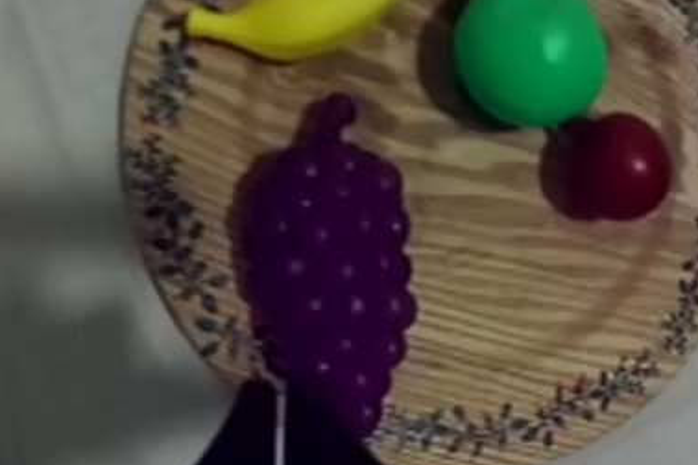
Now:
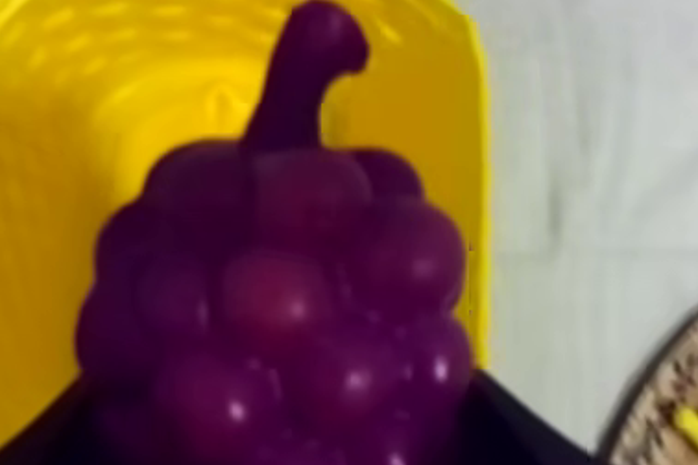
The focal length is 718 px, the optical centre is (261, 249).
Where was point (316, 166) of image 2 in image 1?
moved
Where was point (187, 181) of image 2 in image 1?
moved
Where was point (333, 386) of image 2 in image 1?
out of view
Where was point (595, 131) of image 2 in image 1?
out of view
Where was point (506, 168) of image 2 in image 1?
out of view
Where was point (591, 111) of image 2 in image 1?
out of view
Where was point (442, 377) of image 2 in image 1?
on the gripper
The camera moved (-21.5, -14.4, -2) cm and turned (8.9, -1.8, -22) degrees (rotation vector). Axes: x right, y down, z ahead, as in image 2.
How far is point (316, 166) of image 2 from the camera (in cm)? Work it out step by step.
In image 1: it moved, so can't triangulate
Estimated depth ≈ 10.4 cm
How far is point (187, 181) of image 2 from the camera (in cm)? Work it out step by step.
In image 1: it moved, so can't triangulate
Estimated depth ≈ 10.7 cm
